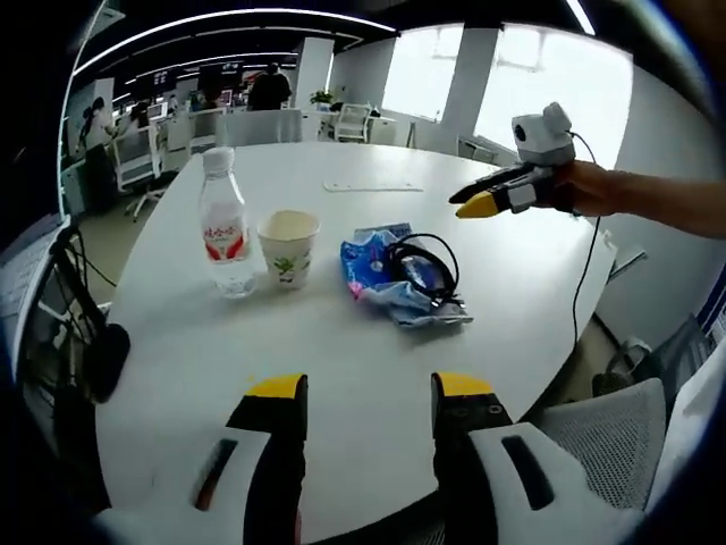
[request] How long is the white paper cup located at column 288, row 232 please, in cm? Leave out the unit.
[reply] 9.2
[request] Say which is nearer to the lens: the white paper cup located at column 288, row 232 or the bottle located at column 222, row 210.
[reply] bottle
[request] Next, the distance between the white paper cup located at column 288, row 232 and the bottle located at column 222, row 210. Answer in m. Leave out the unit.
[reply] 0.107
